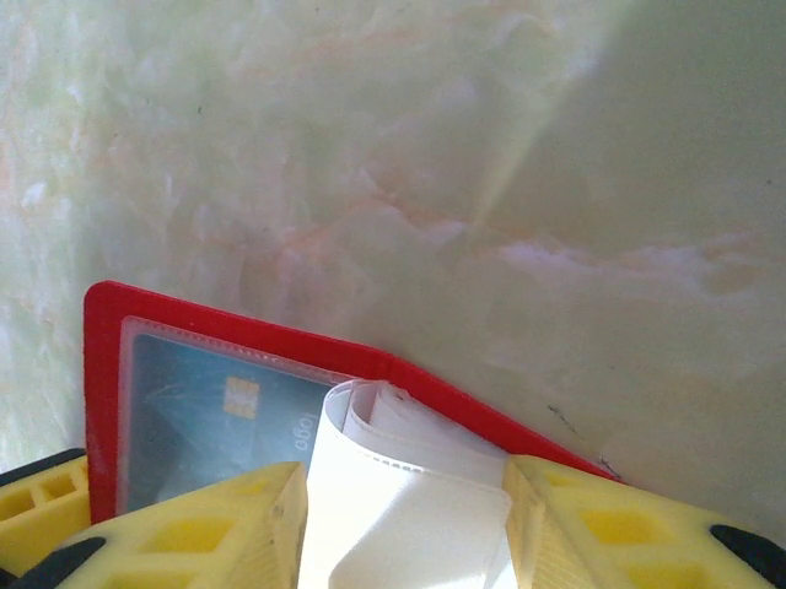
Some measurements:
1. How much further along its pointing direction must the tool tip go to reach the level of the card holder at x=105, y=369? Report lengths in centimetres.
Something like 3.9 cm.
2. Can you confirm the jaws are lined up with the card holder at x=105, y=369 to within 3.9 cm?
No
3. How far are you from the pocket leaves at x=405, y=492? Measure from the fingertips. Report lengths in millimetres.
I'd put it at 5 mm.
